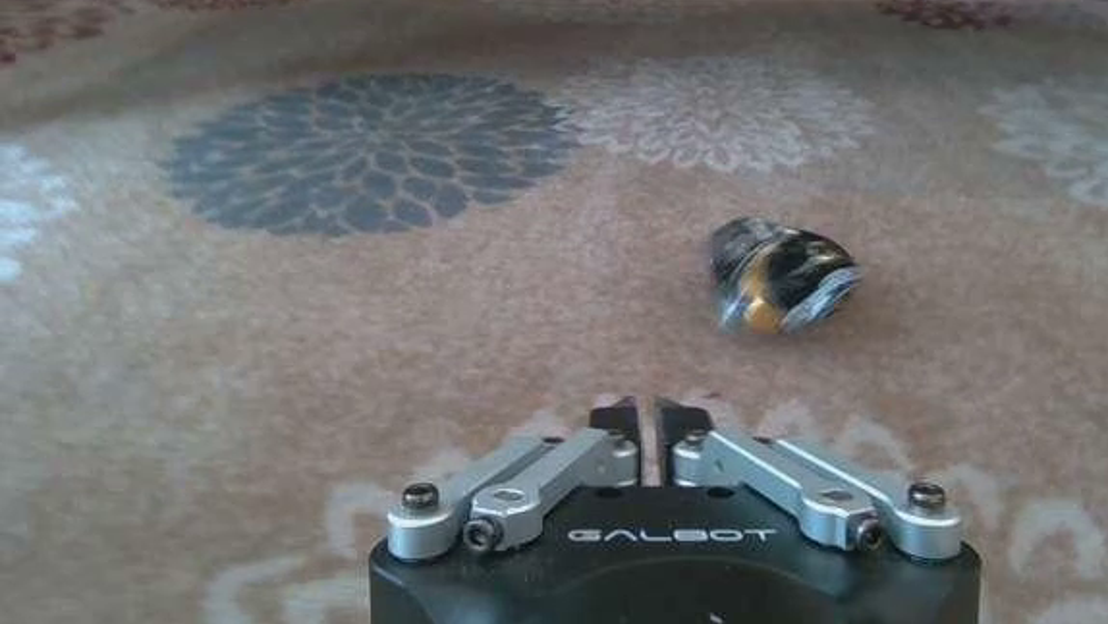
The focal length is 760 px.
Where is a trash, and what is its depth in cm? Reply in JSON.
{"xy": [782, 277], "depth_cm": 44.2}
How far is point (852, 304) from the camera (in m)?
0.488
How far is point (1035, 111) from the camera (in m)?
0.785
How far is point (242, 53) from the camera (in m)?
0.937
